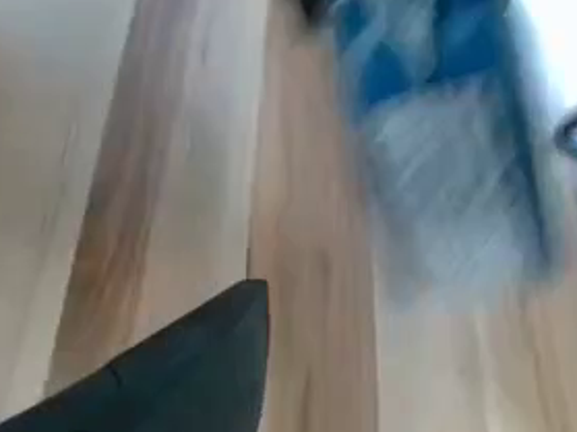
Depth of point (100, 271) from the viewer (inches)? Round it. about 6 in
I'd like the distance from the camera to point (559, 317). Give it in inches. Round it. about 10 in
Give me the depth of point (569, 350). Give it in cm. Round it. about 25 cm
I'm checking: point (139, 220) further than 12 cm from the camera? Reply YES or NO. YES
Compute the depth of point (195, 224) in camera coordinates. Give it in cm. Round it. about 18 cm
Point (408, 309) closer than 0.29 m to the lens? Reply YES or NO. YES
